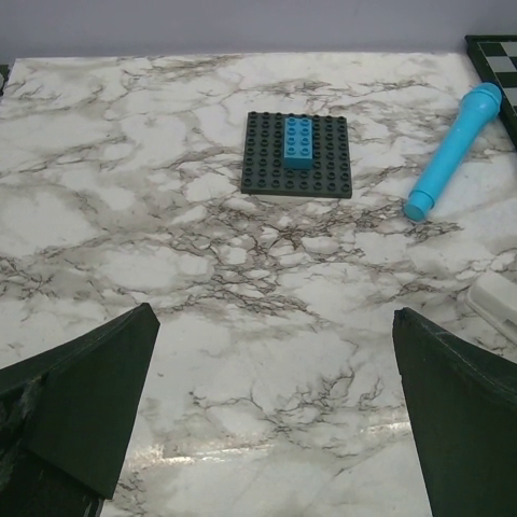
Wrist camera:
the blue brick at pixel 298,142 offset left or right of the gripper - 1.6cm right.
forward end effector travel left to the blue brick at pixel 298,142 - 34.0cm.
